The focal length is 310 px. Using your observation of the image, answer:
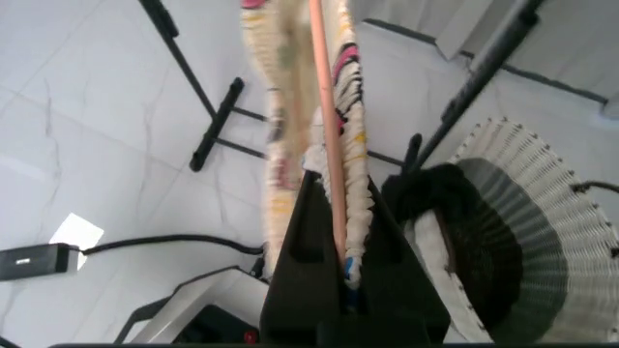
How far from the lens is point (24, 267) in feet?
3.262

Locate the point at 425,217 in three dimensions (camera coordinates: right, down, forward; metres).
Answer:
(0.246, 0.092, 0.655)

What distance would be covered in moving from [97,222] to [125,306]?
0.310 m

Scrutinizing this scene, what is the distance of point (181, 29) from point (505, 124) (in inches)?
51.36

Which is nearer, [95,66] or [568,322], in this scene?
[568,322]

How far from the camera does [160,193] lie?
1116 mm

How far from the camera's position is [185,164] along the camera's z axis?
1.150 meters

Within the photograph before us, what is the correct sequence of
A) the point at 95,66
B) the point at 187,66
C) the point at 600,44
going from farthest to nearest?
the point at 95,66
the point at 600,44
the point at 187,66

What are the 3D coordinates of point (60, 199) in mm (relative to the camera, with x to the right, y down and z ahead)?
(-889, 93, 1113)

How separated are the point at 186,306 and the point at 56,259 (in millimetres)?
584

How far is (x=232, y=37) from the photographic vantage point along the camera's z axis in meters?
1.341

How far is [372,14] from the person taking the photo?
50.90 inches

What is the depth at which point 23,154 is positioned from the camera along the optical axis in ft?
3.855

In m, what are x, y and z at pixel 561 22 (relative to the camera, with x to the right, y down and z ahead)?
(0.812, -0.484, 0.989)

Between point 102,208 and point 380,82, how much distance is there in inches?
44.78

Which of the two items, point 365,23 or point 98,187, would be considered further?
point 365,23

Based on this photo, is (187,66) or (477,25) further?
(477,25)

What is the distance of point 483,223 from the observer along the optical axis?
3.065ft

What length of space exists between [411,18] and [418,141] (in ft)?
1.704

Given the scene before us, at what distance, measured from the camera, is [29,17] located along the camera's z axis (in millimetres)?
1390

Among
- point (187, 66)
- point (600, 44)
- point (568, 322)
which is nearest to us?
point (568, 322)

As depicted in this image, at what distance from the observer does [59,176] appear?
114.3 centimetres

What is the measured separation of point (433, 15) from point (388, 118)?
434 mm
